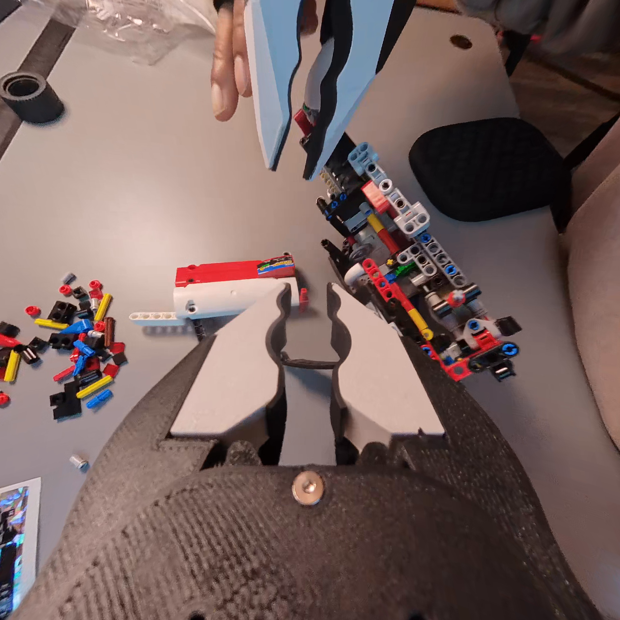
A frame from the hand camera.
For this image, is pixel [384, 257] less than 14cm away from the camera? Yes or no? No
What's the as-the-crow-flies distance from pixel [565, 505] to pixel [591, 386]? (in cm) 10.7cm
depth from camera for pixel [62, 458]
(in cm) 17.8cm
Looking at this photo, what's the depth of pixel [326, 408]? (in cm) 20.8cm
